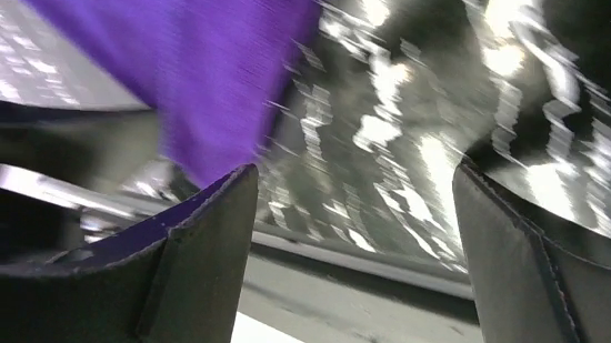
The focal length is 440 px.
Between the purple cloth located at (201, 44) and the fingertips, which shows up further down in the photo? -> the fingertips
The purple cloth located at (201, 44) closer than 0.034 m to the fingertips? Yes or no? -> no
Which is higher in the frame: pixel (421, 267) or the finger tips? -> the finger tips
